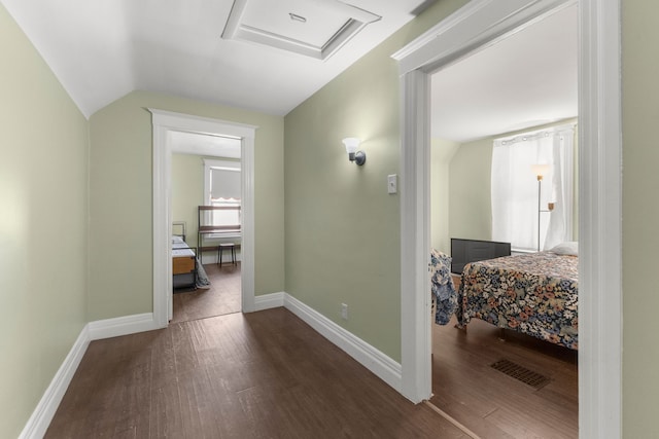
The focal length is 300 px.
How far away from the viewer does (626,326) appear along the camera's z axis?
1064mm

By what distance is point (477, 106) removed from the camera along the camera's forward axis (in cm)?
359

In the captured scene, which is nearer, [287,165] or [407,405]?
[407,405]

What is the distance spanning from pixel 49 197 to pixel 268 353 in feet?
6.17

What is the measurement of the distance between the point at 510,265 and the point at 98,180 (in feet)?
13.2

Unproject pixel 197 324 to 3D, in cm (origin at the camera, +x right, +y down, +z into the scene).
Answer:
(-142, 112, 325)

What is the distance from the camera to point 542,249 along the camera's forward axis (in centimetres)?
443

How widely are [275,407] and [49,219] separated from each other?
1794 mm

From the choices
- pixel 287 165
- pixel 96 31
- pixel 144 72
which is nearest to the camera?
pixel 96 31

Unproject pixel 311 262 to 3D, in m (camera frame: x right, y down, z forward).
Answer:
(-0.19, 0.46, 3.21)

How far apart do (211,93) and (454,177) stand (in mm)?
4412

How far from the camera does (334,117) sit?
277 centimetres

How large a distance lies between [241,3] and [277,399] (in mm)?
2398

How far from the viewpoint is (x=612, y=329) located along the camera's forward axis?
3.57 feet

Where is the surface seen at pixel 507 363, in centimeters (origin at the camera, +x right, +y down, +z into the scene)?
(141, 114, 241)

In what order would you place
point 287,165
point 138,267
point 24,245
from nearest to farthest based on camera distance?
point 24,245 → point 138,267 → point 287,165

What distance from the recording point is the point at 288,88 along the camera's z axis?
2969 mm

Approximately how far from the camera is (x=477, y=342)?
2.78 metres

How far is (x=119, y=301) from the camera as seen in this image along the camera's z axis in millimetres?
2980

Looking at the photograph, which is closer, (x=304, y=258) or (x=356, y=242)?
(x=356, y=242)

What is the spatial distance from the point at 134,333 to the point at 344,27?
3303 mm

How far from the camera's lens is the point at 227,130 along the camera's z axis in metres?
3.47
